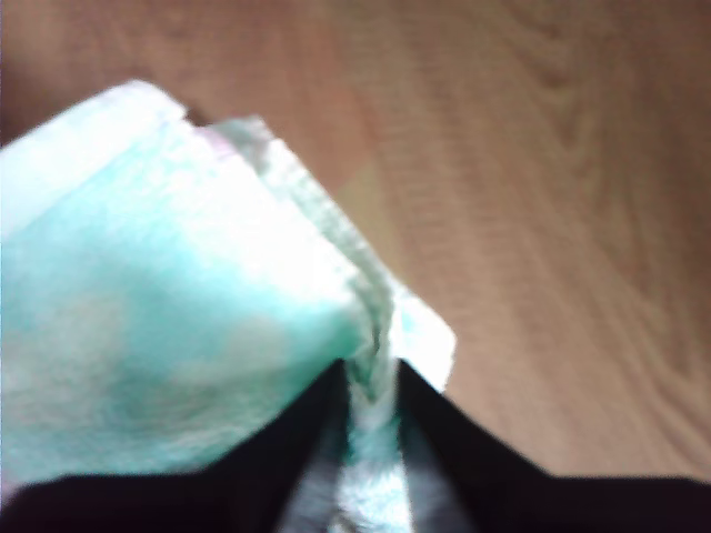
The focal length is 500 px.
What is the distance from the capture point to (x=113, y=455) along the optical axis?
10.3 centimetres

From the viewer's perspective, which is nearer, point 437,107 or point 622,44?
point 437,107

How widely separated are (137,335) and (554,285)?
15.4cm

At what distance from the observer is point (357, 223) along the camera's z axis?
0.182m

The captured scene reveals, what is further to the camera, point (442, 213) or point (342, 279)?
point (442, 213)

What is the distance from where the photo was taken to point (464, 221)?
19.6 cm

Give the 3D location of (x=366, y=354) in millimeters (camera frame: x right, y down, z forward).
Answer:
(1, 22, 130)

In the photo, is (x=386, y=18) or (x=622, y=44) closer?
(x=386, y=18)

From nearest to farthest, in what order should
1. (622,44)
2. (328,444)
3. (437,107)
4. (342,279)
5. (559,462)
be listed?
(328,444) → (342,279) → (559,462) → (437,107) → (622,44)

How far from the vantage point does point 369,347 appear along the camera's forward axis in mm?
131

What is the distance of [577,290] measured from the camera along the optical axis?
0.659 ft

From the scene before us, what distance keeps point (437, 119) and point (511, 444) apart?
5.06 inches

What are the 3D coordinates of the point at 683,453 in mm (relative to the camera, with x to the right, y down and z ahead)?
(122, 70, 192)

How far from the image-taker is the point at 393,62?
0.690ft

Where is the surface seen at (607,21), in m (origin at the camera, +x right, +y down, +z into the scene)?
(0.126, -0.127, 0.260)

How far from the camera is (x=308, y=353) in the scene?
4.95 inches

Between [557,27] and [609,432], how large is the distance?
0.189m

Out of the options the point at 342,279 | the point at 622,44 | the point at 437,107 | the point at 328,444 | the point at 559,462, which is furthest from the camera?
the point at 622,44

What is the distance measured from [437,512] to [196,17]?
7.35 inches

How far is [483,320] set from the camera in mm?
185

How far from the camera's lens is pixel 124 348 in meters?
0.108

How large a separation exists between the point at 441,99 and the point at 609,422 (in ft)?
0.468

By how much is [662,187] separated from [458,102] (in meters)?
0.105
